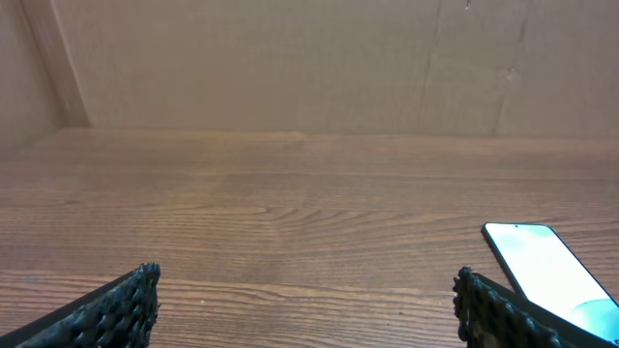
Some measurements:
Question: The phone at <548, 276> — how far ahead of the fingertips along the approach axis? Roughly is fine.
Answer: I'd say 15 cm.

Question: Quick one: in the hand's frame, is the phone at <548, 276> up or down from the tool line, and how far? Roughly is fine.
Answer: The gripper should go 15 cm down.

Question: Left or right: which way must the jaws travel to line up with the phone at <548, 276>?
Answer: Looks like right.

